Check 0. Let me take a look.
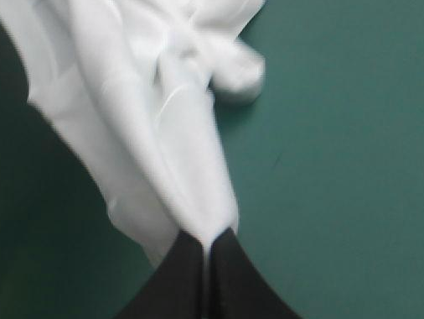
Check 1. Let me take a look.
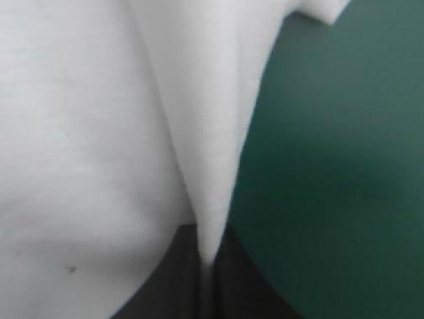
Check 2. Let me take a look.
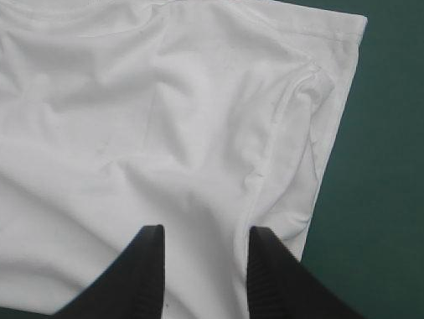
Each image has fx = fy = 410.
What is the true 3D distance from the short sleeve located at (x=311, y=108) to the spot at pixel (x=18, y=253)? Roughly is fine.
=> It's about 26 centimeters.
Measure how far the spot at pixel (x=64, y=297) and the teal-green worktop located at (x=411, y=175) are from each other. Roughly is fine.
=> Close to 29 centimeters.
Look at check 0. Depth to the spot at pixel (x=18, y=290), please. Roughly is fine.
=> 37 centimeters.
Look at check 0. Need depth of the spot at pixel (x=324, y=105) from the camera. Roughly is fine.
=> Close to 42 centimeters.
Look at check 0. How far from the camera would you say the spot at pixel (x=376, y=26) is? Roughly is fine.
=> Maybe 45 centimeters.
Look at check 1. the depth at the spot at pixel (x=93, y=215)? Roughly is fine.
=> Looks like 12 centimeters.
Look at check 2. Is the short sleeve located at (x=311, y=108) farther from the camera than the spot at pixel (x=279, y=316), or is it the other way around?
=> The short sleeve located at (x=311, y=108) is the farther one.
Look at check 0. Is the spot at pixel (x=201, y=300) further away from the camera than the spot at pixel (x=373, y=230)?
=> No
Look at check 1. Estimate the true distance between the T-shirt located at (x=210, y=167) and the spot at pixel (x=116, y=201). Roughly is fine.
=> roughly 3 centimeters
